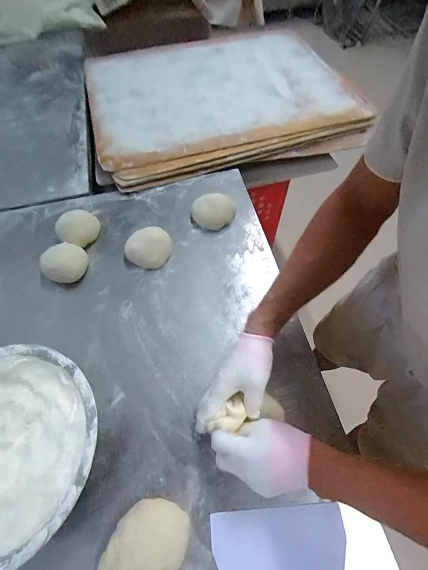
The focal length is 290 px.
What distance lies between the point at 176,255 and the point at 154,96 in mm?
519

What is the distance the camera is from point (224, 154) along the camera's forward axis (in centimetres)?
76.8

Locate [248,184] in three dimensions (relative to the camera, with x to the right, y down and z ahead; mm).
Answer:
(99, -292, 831)

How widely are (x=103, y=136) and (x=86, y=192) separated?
0.20 meters

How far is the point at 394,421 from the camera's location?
0.66 metres

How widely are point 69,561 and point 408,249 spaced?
62.1 centimetres

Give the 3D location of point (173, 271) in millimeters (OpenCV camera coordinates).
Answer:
(-91, -30, 636)

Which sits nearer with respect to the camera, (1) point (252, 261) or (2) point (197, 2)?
(1) point (252, 261)

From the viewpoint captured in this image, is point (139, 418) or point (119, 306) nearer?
point (139, 418)

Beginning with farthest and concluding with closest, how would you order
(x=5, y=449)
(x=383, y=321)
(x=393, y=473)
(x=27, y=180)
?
(x=27, y=180) → (x=383, y=321) → (x=5, y=449) → (x=393, y=473)

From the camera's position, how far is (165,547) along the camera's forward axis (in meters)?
0.40

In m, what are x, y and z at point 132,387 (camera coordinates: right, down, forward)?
(-0.147, 0.186, 0.517)

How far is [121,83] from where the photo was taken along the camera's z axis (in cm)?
93.4

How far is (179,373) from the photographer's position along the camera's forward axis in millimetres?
527

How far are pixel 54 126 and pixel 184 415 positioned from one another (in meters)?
0.98

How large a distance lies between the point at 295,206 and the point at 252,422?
1004 millimetres

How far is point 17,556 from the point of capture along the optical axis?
1.151 feet

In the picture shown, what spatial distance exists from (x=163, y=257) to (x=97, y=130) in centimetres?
48.5

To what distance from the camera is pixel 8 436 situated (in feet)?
1.48

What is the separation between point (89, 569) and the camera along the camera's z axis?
405 mm

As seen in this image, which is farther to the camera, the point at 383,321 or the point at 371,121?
the point at 371,121

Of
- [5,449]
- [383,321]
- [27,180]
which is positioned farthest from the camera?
[27,180]

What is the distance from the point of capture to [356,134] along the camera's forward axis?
0.83m
